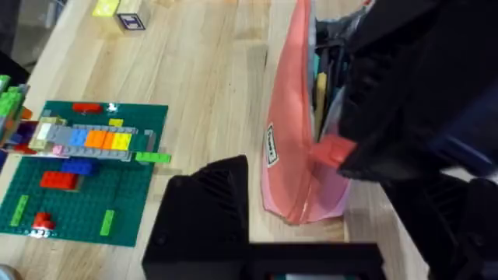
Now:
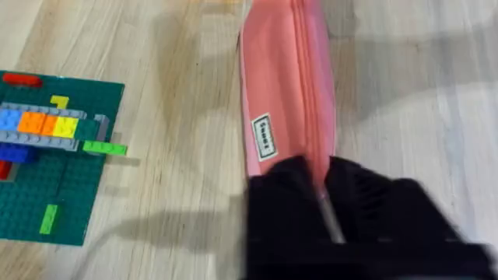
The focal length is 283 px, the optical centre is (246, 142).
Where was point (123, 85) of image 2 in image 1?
[167, 107]
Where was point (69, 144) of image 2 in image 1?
[124, 155]
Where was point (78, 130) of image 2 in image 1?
[131, 143]
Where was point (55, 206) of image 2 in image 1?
[112, 211]
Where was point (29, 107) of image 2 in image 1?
[93, 127]
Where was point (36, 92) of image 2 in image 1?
[98, 116]
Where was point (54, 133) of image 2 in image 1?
[112, 146]
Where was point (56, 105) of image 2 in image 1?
[113, 125]
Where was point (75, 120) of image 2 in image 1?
[129, 135]
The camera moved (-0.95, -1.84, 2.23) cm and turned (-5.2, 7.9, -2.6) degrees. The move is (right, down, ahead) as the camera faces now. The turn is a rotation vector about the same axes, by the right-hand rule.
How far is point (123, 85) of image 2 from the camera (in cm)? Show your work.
In image 1: (167, 107)
Lens distortion: small
With the camera's turn undone = (167, 107) rotated by (5.2, -7.9, 2.6) degrees = (124, 73)
Disparity in y = 73 - 85 = -12 px
Pixels from centre = 73 - 142 = -69 px
Depth = (focal length × move down - pixels from centre × move ahead) / disparity = (283 × (-1.84) - (-69) × 2.23) / (-12) = (-520.72 - (-153.87)) / (-12) = -366.85 / (-12) = 30.6 cm
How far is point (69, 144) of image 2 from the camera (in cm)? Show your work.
In image 1: (124, 155)
Lens distortion: small
With the camera's turn undone = (124, 155) rotated by (5.2, -7.9, 2.6) degrees = (74, 122)
Disparity in y = 122 - 144 = -22 px
Pixels from centre = 122 - 142 = -20 px
Depth = (focal length × move down - pixels from centre × move ahead) / disparity = (283 × (-1.84) - (-20) × 2.23) / (-22) = (-520.72 - (-44.6)) / (-22) = -476.12 / (-22) = 21.6 cm
